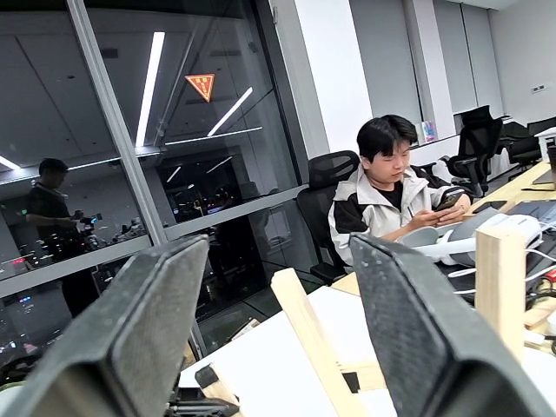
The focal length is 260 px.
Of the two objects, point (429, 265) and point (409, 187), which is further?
point (409, 187)

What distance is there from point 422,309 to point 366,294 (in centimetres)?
3.0

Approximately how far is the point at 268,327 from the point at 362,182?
759mm

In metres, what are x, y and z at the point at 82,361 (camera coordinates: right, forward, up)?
(-0.036, 0.048, -0.025)

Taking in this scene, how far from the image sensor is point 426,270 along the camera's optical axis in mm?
68

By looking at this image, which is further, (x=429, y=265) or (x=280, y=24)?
(x=280, y=24)

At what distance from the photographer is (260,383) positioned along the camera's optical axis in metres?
0.441

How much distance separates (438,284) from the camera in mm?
64

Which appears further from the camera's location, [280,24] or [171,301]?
[280,24]

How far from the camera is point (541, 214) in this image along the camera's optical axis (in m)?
0.803

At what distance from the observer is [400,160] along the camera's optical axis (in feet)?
3.249

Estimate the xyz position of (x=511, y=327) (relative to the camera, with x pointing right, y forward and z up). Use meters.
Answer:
(0.180, 0.202, -0.079)

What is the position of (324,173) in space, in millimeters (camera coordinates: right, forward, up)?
(252, 1411, 273)

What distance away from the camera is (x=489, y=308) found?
21.4cm

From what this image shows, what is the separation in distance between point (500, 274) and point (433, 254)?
1.514 ft

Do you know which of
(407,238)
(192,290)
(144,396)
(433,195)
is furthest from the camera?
(433,195)

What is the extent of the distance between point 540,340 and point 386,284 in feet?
1.531

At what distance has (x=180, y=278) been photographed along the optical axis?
7.8 cm

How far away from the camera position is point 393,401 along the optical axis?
0.073 meters

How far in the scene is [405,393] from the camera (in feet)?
0.217

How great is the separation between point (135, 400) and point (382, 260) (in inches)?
2.73

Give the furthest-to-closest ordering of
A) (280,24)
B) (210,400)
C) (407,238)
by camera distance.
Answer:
(280,24) > (407,238) > (210,400)
